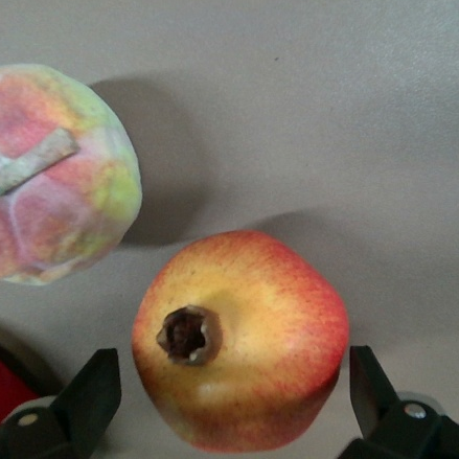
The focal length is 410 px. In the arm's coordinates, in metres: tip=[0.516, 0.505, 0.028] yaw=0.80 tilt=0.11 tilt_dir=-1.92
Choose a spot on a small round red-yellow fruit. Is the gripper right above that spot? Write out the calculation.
Small round red-yellow fruit: pixel (241, 339)
Where the gripper would land: (235, 356)
Offset right in the image ~ 0.008 m
Offset up in the image ~ 0.029 m
Image right, in the arm's axes = (cos(yaw), sin(yaw)) = (cos(0.80), sin(0.80)) = (0.697, 0.717)
Image up, in the arm's axes = (-sin(yaw), cos(yaw)) = (-0.717, 0.697)
Move = offset right * image right + offset up * image up = 0.008 * (0.697, 0.717) + 0.029 * (-0.717, 0.697) = (-0.015, 0.026) m
Goal = tip + move = (0.516, 0.505) + (-0.015, 0.026) = (0.501, 0.531) m
Length of the move = sqrt((-0.015)**2 + 0.026**2) = 0.030 m
Lined up (within 0.02 m)? 0.030 >= 0.02, so no
